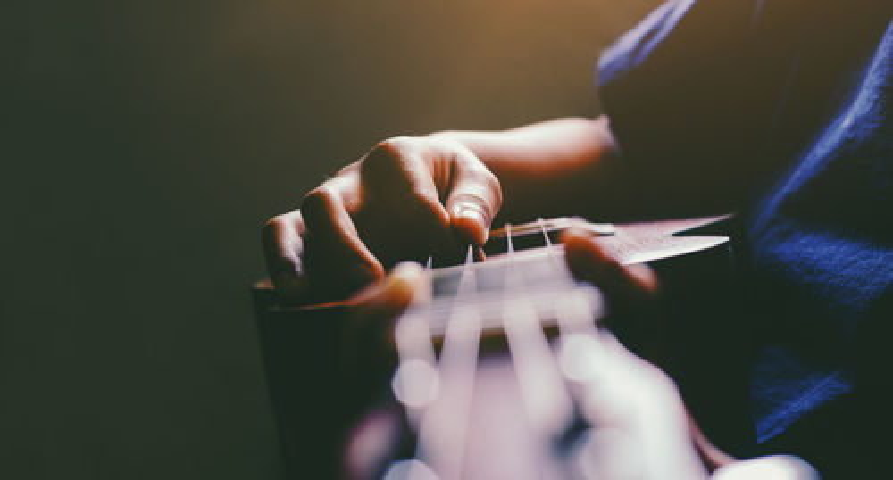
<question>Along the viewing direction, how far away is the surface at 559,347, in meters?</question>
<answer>0.270 m</answer>
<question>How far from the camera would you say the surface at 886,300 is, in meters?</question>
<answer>0.364 m</answer>
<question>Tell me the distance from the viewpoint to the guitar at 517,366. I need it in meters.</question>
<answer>0.271 m</answer>
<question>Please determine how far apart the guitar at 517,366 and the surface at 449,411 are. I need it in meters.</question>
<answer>0.037 m</answer>
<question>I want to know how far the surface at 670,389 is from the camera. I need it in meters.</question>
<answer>0.285 m</answer>
